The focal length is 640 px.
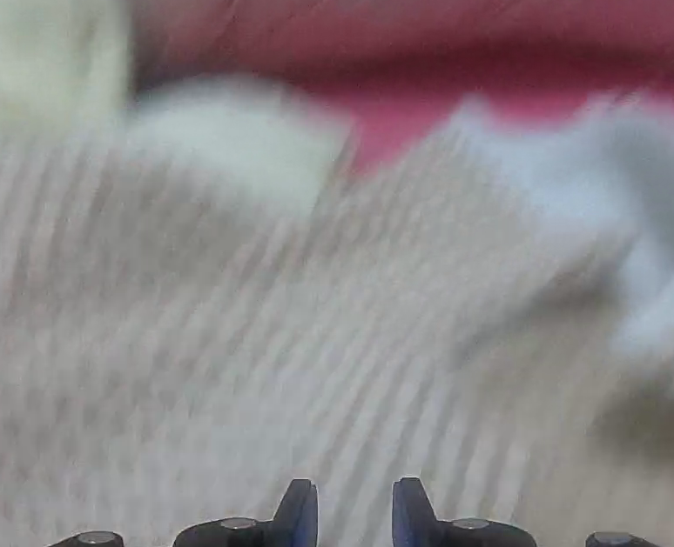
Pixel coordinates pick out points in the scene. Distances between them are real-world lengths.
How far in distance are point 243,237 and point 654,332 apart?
16.8 cm

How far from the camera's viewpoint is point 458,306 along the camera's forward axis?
24.0cm

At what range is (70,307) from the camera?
22.7cm

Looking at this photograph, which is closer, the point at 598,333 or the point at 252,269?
the point at 598,333

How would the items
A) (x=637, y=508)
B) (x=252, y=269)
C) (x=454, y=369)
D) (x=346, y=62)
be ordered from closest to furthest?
(x=637, y=508)
(x=454, y=369)
(x=252, y=269)
(x=346, y=62)

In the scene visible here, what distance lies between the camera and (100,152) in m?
0.251

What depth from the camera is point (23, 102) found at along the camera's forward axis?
340mm

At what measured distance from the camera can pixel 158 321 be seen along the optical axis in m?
0.237

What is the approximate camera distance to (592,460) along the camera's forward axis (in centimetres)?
19.1

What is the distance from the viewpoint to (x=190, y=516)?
0.185 metres

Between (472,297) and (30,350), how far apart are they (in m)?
0.162

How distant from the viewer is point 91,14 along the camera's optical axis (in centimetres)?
36.3

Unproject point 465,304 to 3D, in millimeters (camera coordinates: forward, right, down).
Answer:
(239, 47, 11)

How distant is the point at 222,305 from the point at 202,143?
8.6 centimetres

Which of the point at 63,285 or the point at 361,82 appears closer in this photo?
the point at 63,285

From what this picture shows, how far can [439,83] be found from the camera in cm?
40.7

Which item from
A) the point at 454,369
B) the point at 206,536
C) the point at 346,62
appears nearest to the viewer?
the point at 206,536

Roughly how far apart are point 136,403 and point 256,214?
10.5 centimetres

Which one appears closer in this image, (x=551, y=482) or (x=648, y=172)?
(x=551, y=482)

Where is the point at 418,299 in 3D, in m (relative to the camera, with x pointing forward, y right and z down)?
(0.245, 0.031, 0.010)

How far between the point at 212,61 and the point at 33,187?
209 millimetres

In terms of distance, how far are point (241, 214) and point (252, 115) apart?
2.72 inches

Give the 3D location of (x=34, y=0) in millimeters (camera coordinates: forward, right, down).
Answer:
(340, -182, -168)
